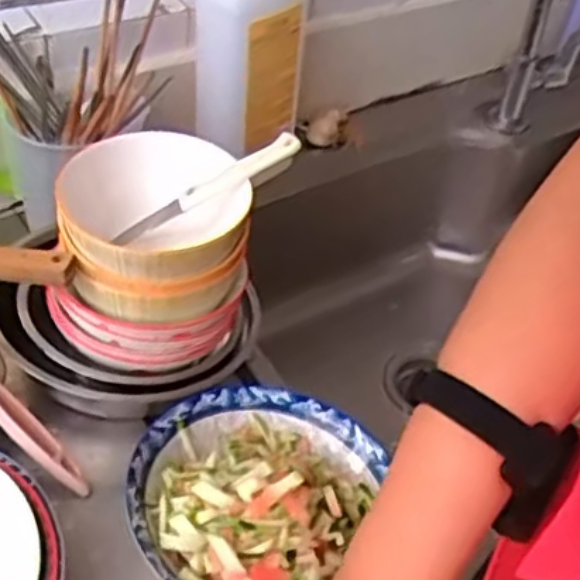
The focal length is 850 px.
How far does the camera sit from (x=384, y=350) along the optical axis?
111.1cm

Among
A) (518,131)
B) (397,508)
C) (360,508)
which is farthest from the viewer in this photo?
(518,131)

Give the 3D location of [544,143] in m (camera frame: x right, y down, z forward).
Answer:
(0.320, -0.186, 1.101)

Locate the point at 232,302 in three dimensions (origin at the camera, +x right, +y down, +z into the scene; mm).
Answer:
(-47, 10, 676)

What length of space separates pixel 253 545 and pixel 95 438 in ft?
0.666

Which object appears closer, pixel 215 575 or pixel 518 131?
pixel 215 575

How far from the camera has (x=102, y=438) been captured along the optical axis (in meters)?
0.691

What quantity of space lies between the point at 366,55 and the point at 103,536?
643 millimetres

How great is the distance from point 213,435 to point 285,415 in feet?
0.197

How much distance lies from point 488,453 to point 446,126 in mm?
699

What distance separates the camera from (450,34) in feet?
3.509

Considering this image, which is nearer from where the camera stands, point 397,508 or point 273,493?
point 397,508

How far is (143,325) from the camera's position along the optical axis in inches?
25.04

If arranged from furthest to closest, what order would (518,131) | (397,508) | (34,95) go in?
1. (518,131)
2. (34,95)
3. (397,508)

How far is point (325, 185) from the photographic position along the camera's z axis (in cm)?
98.7

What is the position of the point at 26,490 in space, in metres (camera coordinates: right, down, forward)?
(-0.181, 0.138, 0.575)

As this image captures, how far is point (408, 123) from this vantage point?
3.459 ft

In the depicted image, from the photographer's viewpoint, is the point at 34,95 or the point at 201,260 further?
the point at 34,95

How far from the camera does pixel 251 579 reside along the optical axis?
1.770 ft

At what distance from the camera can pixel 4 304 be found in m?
0.621

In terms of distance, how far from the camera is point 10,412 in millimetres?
620

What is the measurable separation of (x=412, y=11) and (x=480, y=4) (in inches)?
4.18
